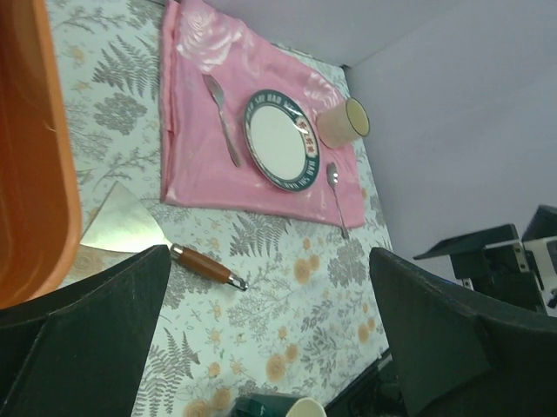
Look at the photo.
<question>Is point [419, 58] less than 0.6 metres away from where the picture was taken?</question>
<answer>no</answer>
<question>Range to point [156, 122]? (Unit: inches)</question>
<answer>19.0</answer>
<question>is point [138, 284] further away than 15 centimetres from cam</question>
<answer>no</answer>
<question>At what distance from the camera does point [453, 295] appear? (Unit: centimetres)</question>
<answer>8.9</answer>
